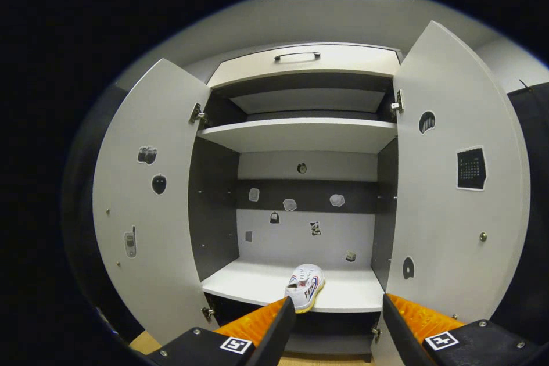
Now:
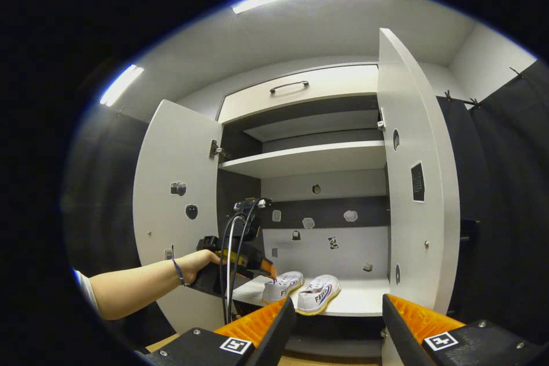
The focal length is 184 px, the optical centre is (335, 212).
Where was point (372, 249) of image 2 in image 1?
[356, 237]
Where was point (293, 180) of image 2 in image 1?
[277, 158]
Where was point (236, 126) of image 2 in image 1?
[225, 92]
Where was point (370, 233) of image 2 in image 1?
[355, 220]
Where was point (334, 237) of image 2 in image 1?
[317, 223]
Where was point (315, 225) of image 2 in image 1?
[297, 207]
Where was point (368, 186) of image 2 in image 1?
[358, 170]
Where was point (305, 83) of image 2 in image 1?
[316, 55]
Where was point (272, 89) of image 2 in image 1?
[277, 57]
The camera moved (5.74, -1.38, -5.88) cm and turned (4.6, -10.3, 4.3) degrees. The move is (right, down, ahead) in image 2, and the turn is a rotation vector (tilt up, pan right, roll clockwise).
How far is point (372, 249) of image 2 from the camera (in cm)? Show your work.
In image 1: (356, 237)
Lens distortion: too large to triangulate
Depth by eye ≈ 64.9 cm
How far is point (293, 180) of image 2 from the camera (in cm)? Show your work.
In image 1: (277, 158)
Lens distortion: too large to triangulate
Depth by eye ≈ 69.3 cm
